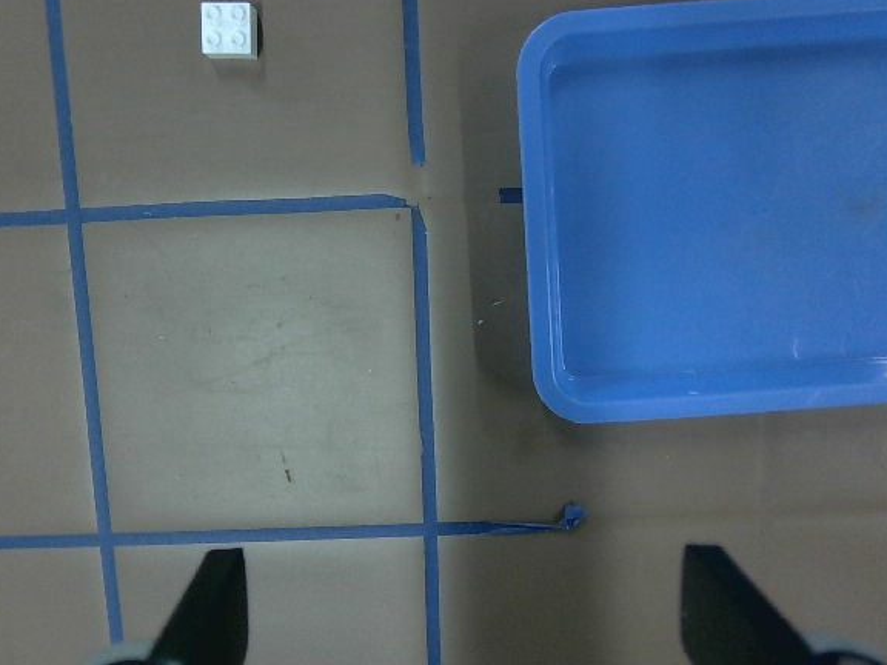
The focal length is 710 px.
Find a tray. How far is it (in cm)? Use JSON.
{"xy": [710, 142], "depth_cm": 48.2}
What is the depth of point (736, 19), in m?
0.445
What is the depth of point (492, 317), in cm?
50.3
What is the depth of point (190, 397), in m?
0.515
